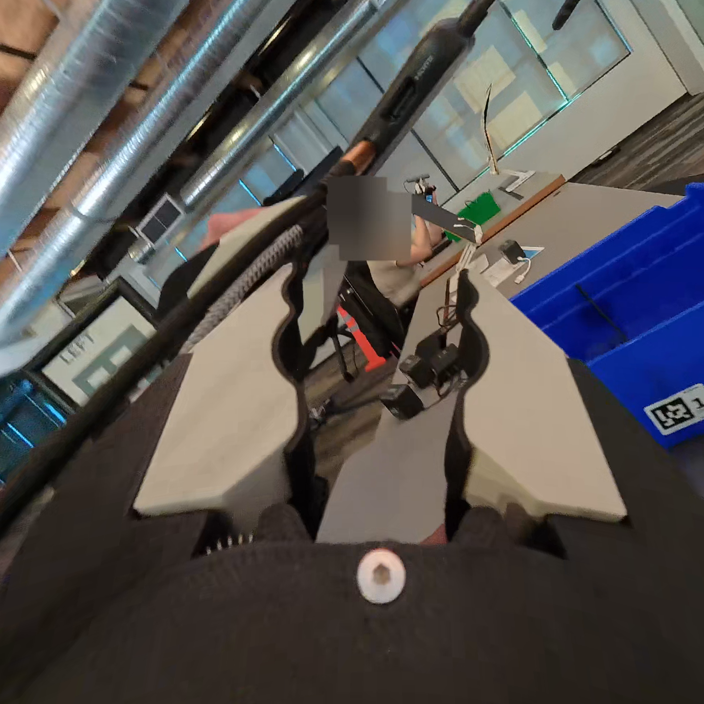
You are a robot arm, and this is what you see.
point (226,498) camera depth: 0.07 m.
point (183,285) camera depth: 0.22 m.
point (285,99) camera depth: 4.00 m.
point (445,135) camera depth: 4.36 m.
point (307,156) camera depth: 4.61 m.
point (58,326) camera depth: 5.05 m.
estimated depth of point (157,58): 3.00 m.
